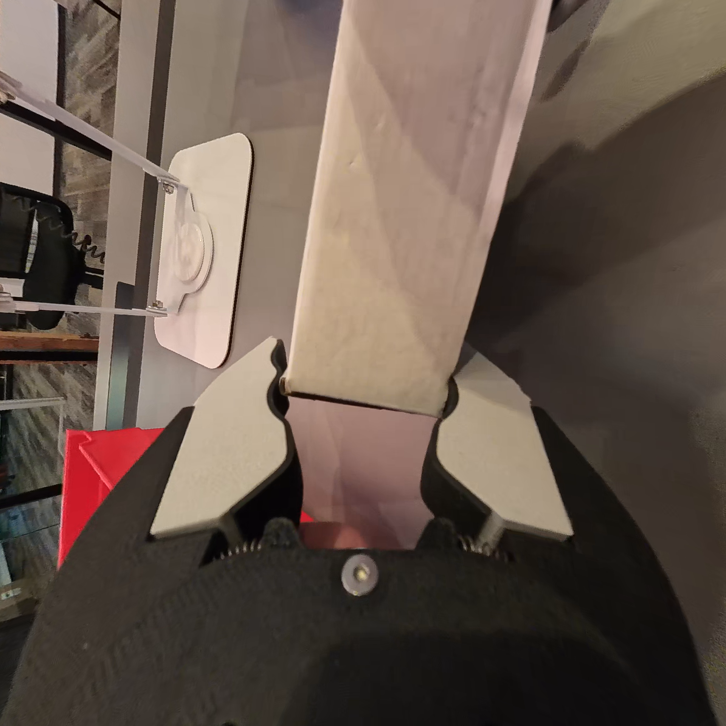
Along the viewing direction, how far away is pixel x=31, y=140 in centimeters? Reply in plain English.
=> Looks like 305.2 cm.
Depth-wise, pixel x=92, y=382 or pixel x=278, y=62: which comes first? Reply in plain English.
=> Pixel x=278, y=62, I think.
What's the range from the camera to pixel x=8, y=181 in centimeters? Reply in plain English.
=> 298.9 cm, roughly.
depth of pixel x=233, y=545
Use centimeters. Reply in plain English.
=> It's 6.3 cm away.
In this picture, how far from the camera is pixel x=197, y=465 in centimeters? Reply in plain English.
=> Roughly 7.1 cm.
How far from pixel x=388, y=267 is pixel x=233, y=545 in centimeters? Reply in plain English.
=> Best guess: 7.6 cm.
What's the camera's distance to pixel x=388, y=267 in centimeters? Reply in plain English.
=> Roughly 8.4 cm from the viewpoint.
